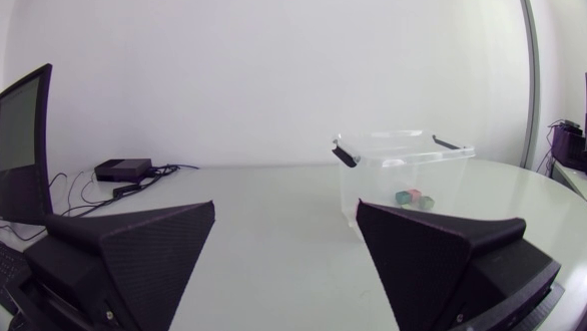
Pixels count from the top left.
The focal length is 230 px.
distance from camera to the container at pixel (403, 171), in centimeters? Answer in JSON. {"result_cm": 34.7}
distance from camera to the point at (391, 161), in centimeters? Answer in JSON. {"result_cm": 32.8}
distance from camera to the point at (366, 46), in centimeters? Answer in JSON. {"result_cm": 69.1}
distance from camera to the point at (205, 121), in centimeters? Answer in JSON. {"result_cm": 75.9}
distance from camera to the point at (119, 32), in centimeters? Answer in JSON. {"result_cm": 60.5}
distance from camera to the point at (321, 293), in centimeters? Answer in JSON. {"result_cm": 30.0}
